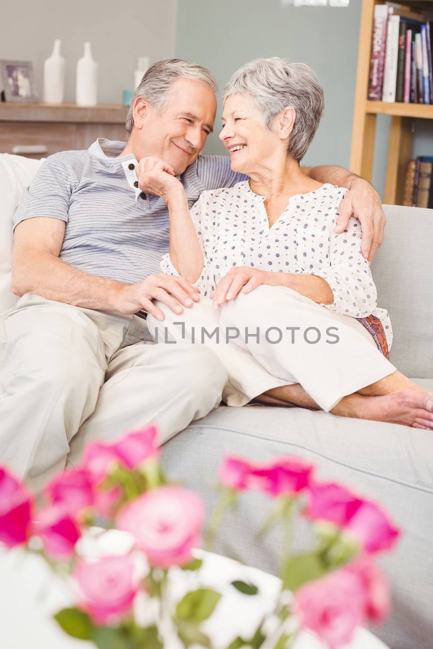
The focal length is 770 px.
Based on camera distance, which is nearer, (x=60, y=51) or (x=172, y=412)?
(x=172, y=412)

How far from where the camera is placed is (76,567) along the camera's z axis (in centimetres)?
51

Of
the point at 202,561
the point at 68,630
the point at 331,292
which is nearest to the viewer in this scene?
the point at 68,630

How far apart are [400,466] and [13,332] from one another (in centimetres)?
84

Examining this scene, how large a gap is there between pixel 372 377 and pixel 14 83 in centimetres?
262

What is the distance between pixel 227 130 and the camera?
1884 millimetres

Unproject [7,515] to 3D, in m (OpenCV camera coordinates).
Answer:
(-0.14, 0.13, 0.53)

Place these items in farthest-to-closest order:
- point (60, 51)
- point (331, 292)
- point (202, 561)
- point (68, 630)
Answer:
point (60, 51) → point (331, 292) → point (202, 561) → point (68, 630)

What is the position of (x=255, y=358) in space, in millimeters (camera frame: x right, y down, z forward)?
(80, 70, 1574)

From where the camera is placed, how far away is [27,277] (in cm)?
178

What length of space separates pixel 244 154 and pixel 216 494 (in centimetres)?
87

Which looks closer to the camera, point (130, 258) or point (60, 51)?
point (130, 258)

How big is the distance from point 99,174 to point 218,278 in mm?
445

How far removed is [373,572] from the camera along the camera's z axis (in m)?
0.50

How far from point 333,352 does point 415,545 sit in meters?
0.39

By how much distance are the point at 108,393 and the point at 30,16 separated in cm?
279

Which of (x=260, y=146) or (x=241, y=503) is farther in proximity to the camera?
(x=260, y=146)

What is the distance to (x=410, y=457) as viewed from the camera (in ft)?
4.28

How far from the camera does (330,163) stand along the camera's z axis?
3.77 m

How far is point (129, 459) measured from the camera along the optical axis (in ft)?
1.85

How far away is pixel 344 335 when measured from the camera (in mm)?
1497

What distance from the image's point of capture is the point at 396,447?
52.3 inches

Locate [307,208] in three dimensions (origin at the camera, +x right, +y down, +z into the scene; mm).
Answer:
(217, -278, 1838)
